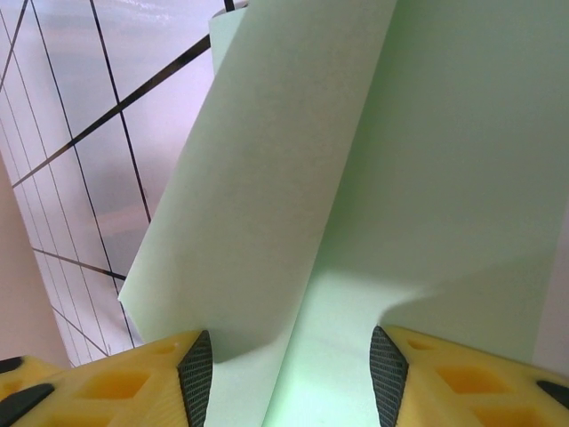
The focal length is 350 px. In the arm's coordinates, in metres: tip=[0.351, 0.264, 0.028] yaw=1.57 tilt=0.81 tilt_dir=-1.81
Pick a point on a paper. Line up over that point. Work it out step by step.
Paper: pixel (222, 266)
Spot straight below the gripper: (333, 320)
Gap right in the picture: about -0.015 m
Gap up in the picture: about 0.022 m
Picture right, in the arm's axes = (cos(yaw), sin(yaw)) = (cos(1.57), sin(1.57)) = (0.001, 1.000)
Picture up, in the arm's axes = (-sin(yaw), cos(yaw)) = (-1.000, 0.001)
Move = gap right * picture right + gap up * picture up = -0.015 * (0.001, 1.000) + 0.022 * (-1.000, 0.001) = (-0.022, -0.015) m
Target = tip + move = (0.351, 0.264) + (-0.022, -0.015) = (0.329, 0.249) m
Distance to move = sqrt((-0.022)^2 + (-0.015)^2) = 0.027 m
Lined up already (within 0.02 m)? 0.027 >= 0.02, so no
